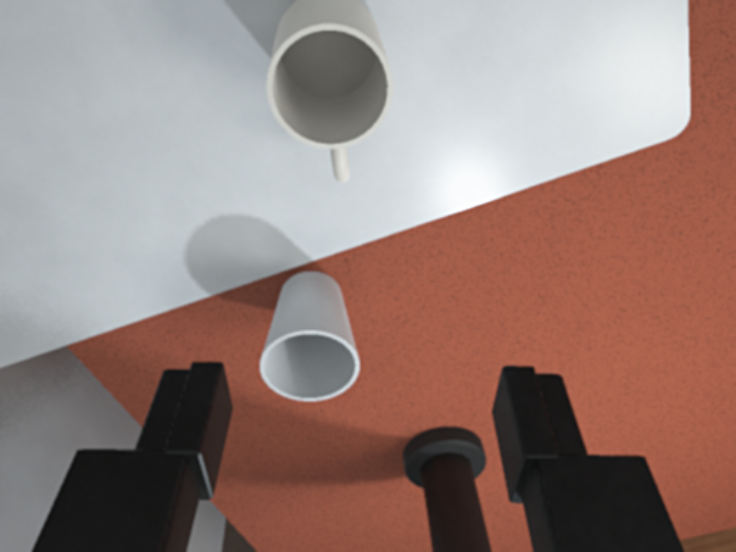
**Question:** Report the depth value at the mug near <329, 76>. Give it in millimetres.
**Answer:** ~389mm

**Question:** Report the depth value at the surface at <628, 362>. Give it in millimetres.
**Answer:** ~583mm

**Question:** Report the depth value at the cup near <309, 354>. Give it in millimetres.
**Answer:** ~486mm

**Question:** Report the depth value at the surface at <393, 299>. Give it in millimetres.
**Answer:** ~514mm

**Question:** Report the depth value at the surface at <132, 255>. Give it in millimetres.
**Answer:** ~467mm

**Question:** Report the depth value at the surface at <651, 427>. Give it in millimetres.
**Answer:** ~649mm

